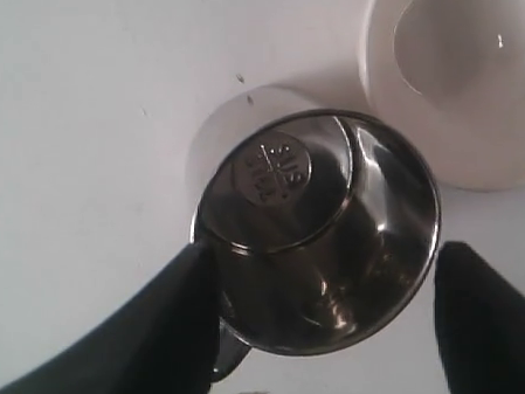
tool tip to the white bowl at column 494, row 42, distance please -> Approximately 18.6 cm.
